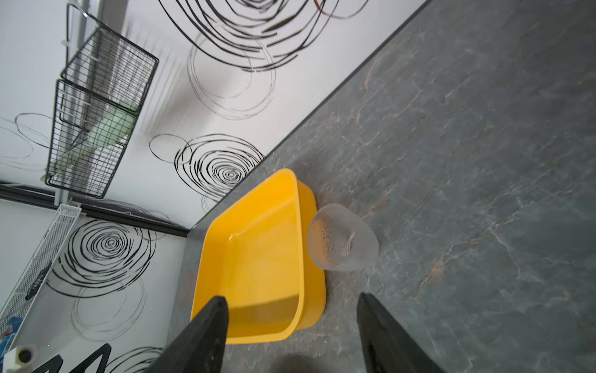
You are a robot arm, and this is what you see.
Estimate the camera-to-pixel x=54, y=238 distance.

Around 24.9 in.

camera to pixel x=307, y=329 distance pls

Around 12.6 in.

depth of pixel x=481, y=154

Around 9.0 in.

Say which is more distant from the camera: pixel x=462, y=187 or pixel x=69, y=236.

Pixel x=69, y=236.

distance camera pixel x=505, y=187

Around 8.1 in.

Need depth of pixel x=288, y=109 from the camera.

Around 21.1 in.

